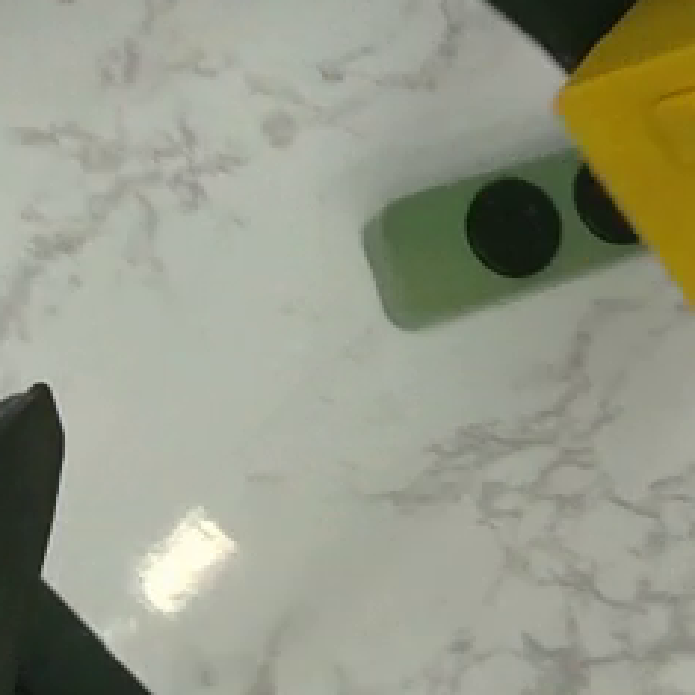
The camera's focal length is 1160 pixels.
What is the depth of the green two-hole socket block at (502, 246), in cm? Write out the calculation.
Real size ~ 4.5 cm
Endpoints: (479, 175), (517, 293)
Apparent size = sqrt((517 - 479)**2 + (293 - 175)**2) = 124 px
Distance from the camera = focal length * real size / apparent size = 1160 * 4.5 / 124 = 42.1 cm
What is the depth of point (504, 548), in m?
0.45
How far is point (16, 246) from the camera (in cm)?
40.4
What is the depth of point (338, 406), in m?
0.43
